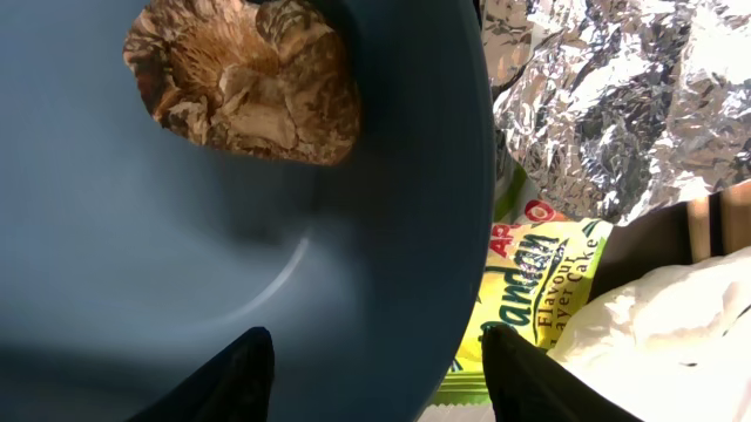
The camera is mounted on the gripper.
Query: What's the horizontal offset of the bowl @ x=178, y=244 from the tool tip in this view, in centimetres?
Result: left 6.7 centimetres
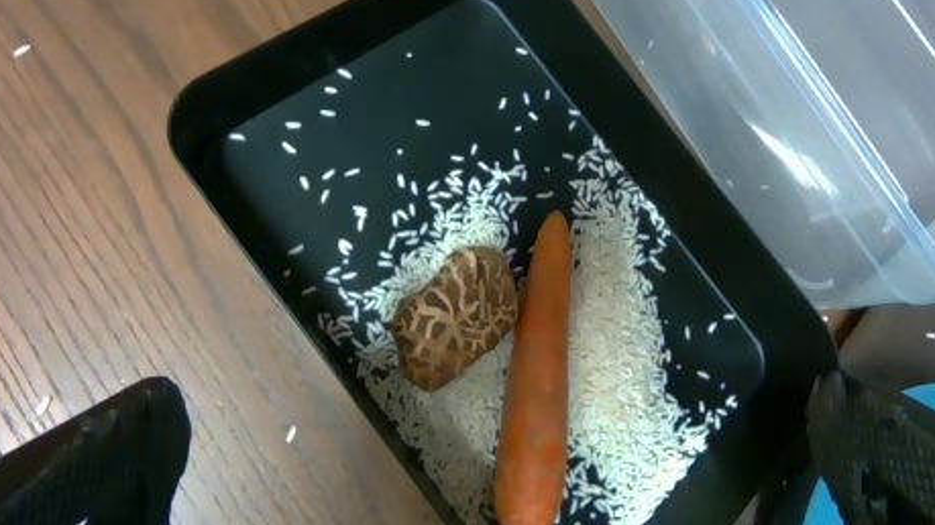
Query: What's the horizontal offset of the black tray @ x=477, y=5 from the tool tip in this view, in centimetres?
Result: left 1.2 centimetres
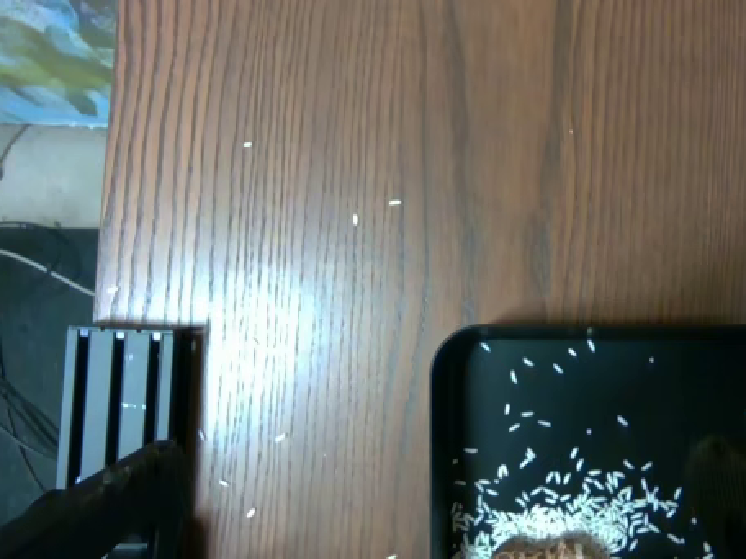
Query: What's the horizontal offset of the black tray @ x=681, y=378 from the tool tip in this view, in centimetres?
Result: right 13.2 centimetres
